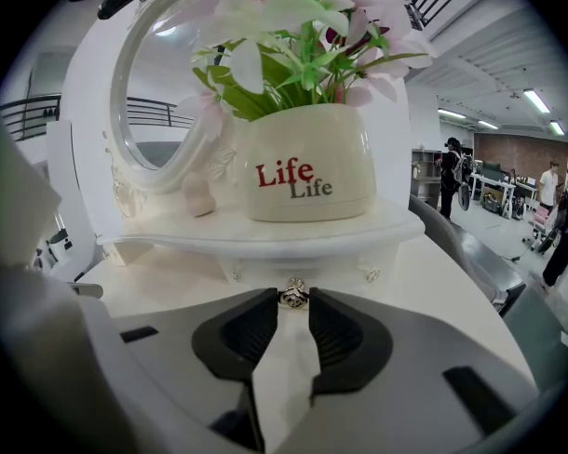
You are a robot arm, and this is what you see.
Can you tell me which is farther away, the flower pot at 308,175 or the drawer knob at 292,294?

drawer knob

